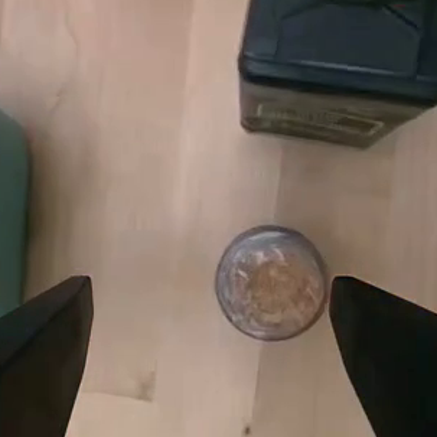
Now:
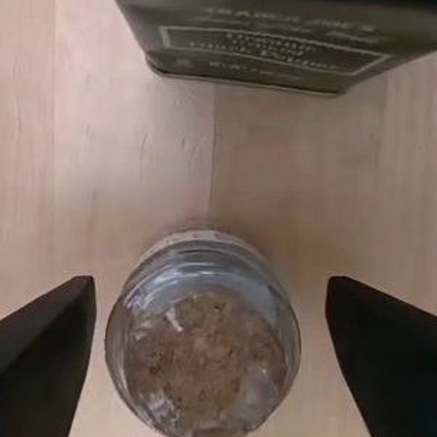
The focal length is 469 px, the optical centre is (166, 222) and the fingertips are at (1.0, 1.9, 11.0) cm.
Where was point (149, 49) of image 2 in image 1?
[245, 116]
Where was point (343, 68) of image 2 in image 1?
[361, 131]
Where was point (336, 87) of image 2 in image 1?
[360, 143]
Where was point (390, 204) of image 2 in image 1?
[398, 222]
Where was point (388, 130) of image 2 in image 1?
[397, 171]
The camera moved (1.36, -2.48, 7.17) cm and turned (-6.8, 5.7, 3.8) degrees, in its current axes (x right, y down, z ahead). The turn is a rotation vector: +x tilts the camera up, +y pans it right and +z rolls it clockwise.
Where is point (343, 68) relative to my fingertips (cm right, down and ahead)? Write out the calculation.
In image 1: (361, 131)
Lens distortion: small
Without the rotation = (361, 131) rotated by (6.8, -5.7, -3.8) degrees = (305, 65)
Disparity in x = 305 - 343 = -38 px
Pixels from centre = 305 - 166 = 139 px
Depth = (focal length * move right - pixels from centre * move ahead) / disparity = (469 * 1.36 - 139 * 7.17) / (-38) = (637.84 - 996.63) / (-38) = -358.79 / (-38) = 9.4 cm
Right of the camera = (x - centre x) * depth / focal length = (343 - 166) * 9.4 / 469 = 3.5 cm
Down from the camera = (y - centre y) * depth / focal length = (68 - 222) * 9.4 / 469 = -3.1 cm
Offset = (right, down, depth) - fingertips = (3.5, -3.1, 9.4) - (1.0, 1.9, 11.0) = (2.5, -5.0, -1.6) cm
Between the fingers? no
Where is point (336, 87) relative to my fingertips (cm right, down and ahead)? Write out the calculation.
In image 1: (360, 143)
Lens distortion: small
Without the rotation = (360, 143) rotated by (6.8, -5.7, -3.8) degrees = (305, 77)
Disparity in x = 305 - 336 = -31 px
Pixels from centre = 305 - 166 = 139 px
Depth = (focal length * move right - pixels from centre * move ahead) / disparity = (469 * 1.36 - 139 * 7.17) / (-31) = (637.84 - 996.63) / (-31) = -358.79 / (-31) = 11.6 cm
Right of the camera = (x - centre x) * depth / focal length = (336 - 166) * 11.6 / 469 = 4.2 cm
Down from the camera = (y - centre y) * depth / focal length = (87 - 222) * 11.6 / 469 = -3.3 cm
Offset = (right, down, depth) - fingertips = (4.2, -3.3, 11.6) - (1.0, 1.9, 11.0) = (3.2, -5.2, 0.6) cm
Between the fingers? no
